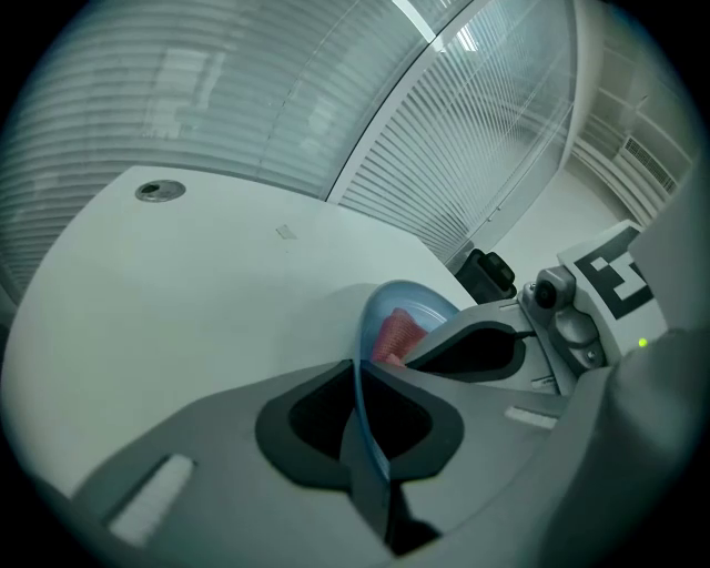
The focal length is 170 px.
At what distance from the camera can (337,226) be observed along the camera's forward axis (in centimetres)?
28.7

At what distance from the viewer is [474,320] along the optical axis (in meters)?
0.108

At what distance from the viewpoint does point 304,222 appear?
237mm

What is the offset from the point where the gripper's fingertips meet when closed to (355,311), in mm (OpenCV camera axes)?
(-8, -23, 61)

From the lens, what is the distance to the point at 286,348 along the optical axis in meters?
0.108

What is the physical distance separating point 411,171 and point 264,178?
0.381 metres

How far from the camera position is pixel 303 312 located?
136 mm

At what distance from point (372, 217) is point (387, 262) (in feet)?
0.795

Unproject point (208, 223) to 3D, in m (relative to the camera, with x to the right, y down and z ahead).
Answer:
(-0.152, -0.060, 0.135)

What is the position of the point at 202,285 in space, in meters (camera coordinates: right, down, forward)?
(-0.113, 0.003, 0.098)

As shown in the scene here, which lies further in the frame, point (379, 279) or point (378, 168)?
point (378, 168)

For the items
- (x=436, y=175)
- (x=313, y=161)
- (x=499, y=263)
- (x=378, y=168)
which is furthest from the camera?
(x=499, y=263)

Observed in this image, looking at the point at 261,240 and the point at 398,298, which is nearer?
the point at 261,240

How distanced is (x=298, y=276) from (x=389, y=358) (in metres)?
0.112

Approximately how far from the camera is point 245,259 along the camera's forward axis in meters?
0.137

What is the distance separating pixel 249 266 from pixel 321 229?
0.464 ft

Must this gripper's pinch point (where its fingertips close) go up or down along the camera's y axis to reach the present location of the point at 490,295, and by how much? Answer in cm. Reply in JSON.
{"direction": "down", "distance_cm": 5.9}

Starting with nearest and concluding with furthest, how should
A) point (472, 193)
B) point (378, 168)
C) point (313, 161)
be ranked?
1. point (313, 161)
2. point (378, 168)
3. point (472, 193)

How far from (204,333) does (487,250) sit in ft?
7.133

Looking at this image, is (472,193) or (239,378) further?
(472,193)

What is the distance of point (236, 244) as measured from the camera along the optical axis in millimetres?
141

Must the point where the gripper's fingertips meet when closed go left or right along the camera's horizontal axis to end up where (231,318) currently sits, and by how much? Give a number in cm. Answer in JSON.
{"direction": "left", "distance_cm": 9.3}

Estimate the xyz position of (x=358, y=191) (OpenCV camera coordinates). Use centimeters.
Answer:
(0.9, -22.9, 39.4)

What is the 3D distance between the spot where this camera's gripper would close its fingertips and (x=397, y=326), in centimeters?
4.2

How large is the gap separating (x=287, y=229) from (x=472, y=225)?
1.131m

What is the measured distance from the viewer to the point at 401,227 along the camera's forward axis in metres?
0.585

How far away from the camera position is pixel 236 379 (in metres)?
0.077
